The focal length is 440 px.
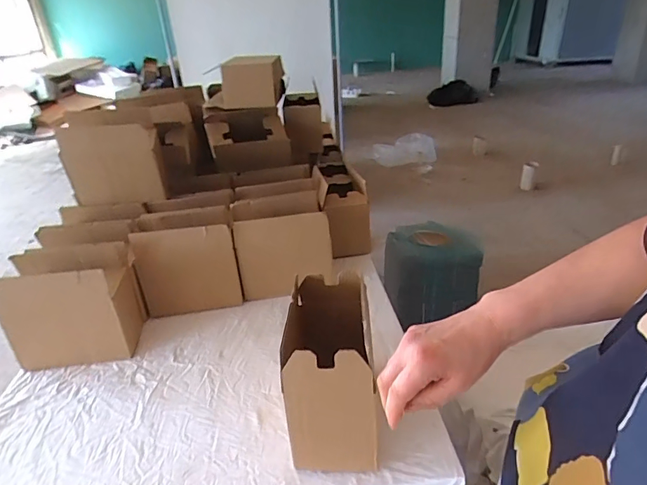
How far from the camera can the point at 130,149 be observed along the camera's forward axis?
1.17 metres

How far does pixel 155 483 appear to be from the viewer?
2.248 feet

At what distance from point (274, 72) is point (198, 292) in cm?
75.5

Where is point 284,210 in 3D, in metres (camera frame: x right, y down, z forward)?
(-0.105, -0.087, 1.197)

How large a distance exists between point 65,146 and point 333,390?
3.224ft

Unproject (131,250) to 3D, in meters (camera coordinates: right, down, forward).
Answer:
(-0.446, 0.018, 1.028)

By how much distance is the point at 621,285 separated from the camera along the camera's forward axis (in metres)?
0.39

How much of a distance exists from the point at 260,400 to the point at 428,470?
1.071 feet

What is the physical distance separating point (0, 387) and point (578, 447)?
2307 mm

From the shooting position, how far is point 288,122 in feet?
5.31

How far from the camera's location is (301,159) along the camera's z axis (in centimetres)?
152.7

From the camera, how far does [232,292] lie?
3.655 feet

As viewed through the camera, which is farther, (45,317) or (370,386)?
(45,317)

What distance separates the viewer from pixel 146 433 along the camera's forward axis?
0.78 meters

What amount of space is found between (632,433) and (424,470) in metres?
0.46

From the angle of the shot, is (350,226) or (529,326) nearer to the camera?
(529,326)

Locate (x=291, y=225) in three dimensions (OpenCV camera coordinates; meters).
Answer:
(-0.076, -0.041, 1.039)

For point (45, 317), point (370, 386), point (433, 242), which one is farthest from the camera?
point (433, 242)

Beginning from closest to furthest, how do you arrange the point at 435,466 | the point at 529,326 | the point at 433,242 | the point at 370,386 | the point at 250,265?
1. the point at 529,326
2. the point at 370,386
3. the point at 435,466
4. the point at 250,265
5. the point at 433,242

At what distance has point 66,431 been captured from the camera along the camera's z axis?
2.625 ft

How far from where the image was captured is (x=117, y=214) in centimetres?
122.6

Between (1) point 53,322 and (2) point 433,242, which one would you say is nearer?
(1) point 53,322

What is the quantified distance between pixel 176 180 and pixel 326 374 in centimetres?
91.8
